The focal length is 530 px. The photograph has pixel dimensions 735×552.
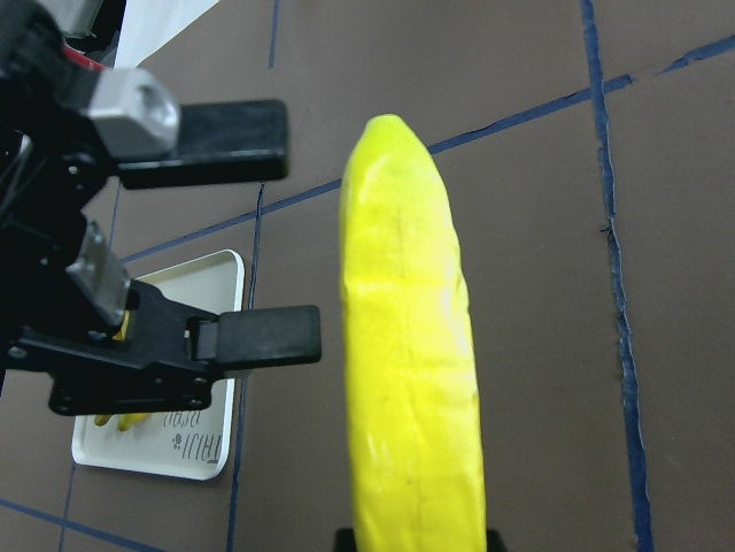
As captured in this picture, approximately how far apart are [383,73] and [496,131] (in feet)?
0.561

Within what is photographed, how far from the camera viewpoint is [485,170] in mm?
451

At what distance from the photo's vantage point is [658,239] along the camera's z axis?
351 mm

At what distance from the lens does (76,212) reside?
0.187 metres

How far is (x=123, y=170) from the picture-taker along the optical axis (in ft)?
0.576

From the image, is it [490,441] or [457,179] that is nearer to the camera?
[490,441]

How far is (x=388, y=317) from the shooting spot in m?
0.121

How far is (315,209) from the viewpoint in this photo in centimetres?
58.3

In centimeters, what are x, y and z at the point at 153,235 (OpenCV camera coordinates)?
(-33.0, -6.0, 81.4)

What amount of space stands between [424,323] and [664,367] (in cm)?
27.7

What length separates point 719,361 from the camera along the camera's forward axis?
12.37 inches

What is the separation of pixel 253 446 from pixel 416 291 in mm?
491

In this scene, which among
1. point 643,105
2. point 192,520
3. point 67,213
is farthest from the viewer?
point 192,520

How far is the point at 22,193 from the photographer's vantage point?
6.78 inches

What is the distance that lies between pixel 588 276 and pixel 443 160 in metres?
0.174

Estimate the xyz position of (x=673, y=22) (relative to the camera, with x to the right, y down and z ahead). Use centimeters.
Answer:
(21.8, -18.0, 37.8)

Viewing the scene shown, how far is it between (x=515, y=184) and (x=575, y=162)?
49 mm

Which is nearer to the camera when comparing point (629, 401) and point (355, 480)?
point (355, 480)

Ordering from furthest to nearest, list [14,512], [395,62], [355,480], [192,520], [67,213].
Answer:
[14,512] > [192,520] > [395,62] > [67,213] > [355,480]

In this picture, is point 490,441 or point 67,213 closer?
point 67,213

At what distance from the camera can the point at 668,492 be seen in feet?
1.033

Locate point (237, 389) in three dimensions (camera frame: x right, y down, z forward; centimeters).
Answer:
(-14.8, 12.9, 59.6)
